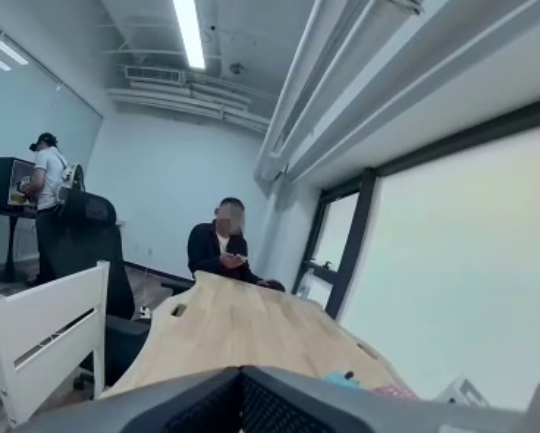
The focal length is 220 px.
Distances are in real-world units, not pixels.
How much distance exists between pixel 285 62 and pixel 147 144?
7.809 ft

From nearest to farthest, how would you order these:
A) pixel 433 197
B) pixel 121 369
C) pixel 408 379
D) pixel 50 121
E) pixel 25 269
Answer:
pixel 121 369 < pixel 408 379 < pixel 433 197 < pixel 25 269 < pixel 50 121

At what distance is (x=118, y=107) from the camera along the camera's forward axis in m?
3.185

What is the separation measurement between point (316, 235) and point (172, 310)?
79.95 inches

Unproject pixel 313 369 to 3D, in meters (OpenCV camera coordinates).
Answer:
(0.123, 0.380, 0.482)

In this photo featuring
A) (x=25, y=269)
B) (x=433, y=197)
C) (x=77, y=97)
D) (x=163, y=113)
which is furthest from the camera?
(x=163, y=113)

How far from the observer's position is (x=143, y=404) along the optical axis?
2.00 inches

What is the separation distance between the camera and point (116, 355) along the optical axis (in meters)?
0.479

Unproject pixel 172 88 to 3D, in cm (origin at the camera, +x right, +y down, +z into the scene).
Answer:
(-133.5, -191.2, 286.5)

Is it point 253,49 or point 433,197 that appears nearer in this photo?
point 433,197

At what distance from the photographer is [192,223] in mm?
3274

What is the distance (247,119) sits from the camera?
3.175 m

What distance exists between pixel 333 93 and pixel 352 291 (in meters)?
1.307

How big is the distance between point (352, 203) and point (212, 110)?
245.1 centimetres

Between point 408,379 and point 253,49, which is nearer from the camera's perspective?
point 408,379

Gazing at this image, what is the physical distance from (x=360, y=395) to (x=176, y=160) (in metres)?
3.704

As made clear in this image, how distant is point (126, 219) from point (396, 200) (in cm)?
349.7

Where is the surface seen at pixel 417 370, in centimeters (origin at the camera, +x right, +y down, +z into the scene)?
(72.5, 67.7, 80.8)

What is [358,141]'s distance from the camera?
139.7 cm

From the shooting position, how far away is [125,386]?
0.753 ft

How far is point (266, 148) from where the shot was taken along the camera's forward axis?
2.390 metres

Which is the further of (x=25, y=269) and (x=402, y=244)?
(x=25, y=269)

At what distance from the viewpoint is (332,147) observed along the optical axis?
190.3cm
